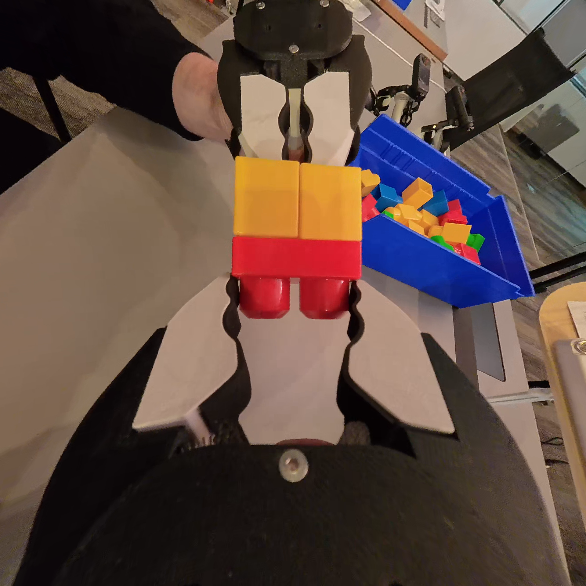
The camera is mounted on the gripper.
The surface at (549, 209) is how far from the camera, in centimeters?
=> 342.4 cm
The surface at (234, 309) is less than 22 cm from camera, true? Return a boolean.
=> True
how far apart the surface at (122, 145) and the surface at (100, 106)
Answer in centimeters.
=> 131.9 cm
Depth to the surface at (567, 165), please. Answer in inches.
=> 163.5 in
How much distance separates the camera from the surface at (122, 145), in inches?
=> 11.3 in
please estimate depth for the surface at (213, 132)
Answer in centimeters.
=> 24.9 cm
